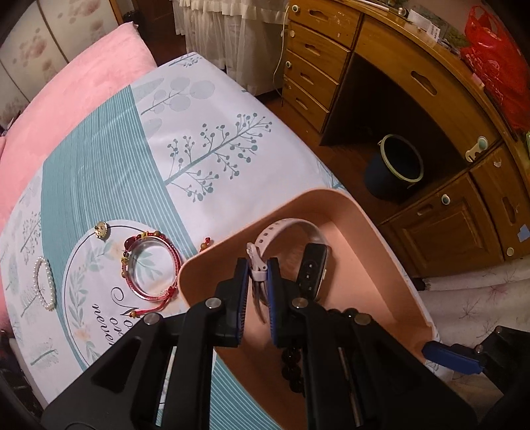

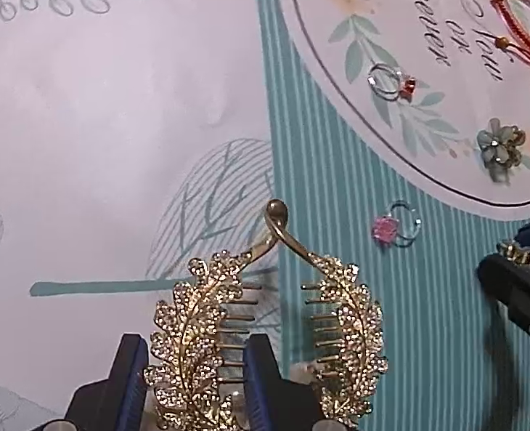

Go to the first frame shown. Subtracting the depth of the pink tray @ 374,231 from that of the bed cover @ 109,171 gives 71mm.
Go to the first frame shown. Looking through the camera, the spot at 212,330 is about 67mm away.
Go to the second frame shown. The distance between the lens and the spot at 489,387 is 168mm.
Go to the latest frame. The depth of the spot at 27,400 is 123mm.
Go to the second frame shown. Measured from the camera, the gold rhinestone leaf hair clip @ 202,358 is 115mm away.
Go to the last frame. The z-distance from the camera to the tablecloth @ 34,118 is 145mm.
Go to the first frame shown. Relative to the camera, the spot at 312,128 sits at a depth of 969mm.
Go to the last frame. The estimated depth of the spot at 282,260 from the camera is 156mm.
